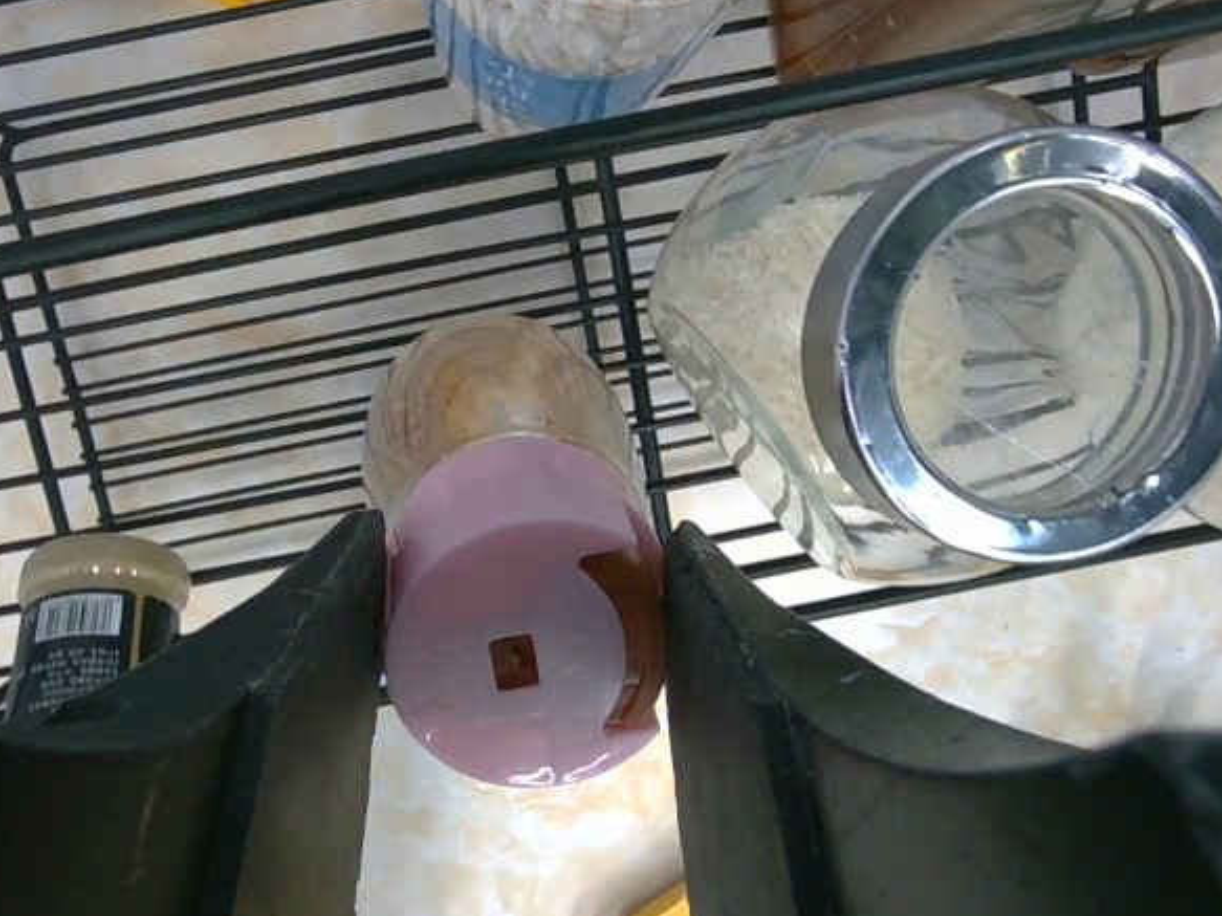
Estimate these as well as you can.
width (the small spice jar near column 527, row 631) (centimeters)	3.8
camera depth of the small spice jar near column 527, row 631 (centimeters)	12.7
